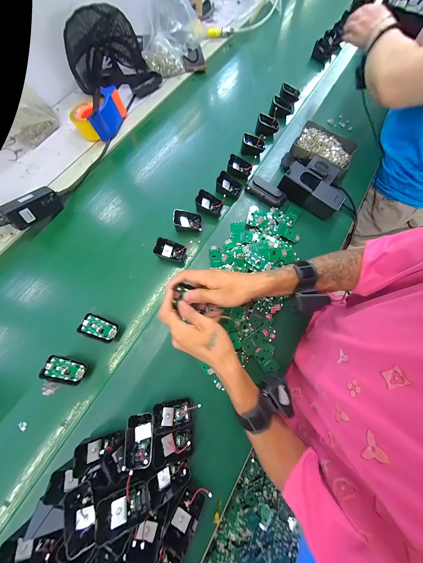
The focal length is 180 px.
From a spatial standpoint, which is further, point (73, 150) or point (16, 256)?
point (73, 150)

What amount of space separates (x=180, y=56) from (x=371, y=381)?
101.3 centimetres

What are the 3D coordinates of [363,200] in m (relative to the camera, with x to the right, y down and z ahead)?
(0.543, -0.289, 0.651)

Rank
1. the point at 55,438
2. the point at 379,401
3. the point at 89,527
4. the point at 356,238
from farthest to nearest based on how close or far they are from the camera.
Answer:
the point at 356,238
the point at 55,438
the point at 89,527
the point at 379,401

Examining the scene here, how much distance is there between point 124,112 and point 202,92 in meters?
0.336

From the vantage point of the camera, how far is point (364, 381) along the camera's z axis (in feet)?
0.723

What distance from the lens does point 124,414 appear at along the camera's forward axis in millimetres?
351

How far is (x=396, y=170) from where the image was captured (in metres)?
0.570

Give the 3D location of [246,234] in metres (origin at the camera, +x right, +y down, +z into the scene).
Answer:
(0.085, -0.114, 0.445)

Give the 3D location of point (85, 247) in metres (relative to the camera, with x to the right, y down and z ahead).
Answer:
(-0.407, -0.111, 0.588)

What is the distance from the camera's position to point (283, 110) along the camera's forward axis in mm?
583

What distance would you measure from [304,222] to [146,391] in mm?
552

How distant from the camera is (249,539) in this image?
0.561 m

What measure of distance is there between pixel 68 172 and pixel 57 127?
0.220 metres

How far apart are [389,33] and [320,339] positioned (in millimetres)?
763

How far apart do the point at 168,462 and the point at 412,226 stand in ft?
3.825

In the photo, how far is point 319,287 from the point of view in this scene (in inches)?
12.89

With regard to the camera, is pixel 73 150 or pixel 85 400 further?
pixel 73 150

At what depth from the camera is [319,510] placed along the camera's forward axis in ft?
0.689

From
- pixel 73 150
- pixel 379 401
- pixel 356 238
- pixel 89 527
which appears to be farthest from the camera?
pixel 356 238

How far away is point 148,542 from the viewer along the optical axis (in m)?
0.277

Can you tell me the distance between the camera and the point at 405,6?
28.93 inches

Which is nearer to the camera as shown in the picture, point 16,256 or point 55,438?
point 55,438
